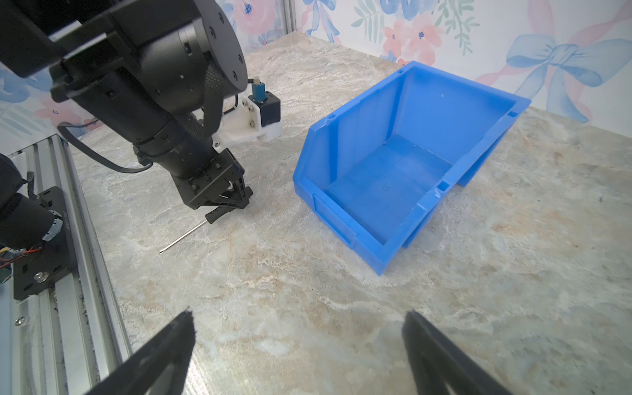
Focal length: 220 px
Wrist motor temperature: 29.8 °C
camera to the point at 484,252 distance pls
A rough figure will do.
Answer:
0.27 m
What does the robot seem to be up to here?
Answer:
A black robot arm seems to be handling a thin rod-like item on the table near an open container.
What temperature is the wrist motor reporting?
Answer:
The wrist motor is reporting 29.8 °C.
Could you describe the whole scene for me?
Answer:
An empty blue plastic bin sits on a marbled tabletop, with a black robot arm reaching in from the left near a thin metallic rod. Behind it are panels decorated with pastel flowers and bows, and metal rails run along the left side. Two blurry dark gripper fingers show at the bottom edge.
Work out how far the point at 101,330 is from the spot at 191,231. A rough figure will do.
Answer:
0.14 m
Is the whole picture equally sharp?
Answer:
No, the gripper fingers at the bottom are blurry.
The spot at 191,231 is how far from the camera? A rough figure will do.
Answer:
0.33 m
What is the distance between the camera and the point at 454,271? A rough figure will do.
Answer:
0.26 m
